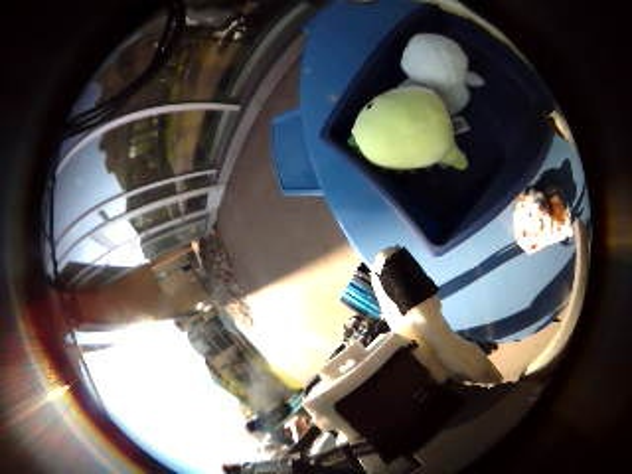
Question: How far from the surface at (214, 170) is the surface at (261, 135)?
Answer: 104 cm

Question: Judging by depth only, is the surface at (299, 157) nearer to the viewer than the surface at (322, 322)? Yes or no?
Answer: yes

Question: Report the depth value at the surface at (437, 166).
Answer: 18 cm

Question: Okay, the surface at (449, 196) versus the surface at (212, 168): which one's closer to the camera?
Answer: the surface at (449, 196)

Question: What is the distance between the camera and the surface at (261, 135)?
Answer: 143 cm

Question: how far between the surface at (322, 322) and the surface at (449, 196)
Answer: 236 cm

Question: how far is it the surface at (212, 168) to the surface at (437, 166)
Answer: 257 cm

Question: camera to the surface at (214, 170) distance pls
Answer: 189 cm

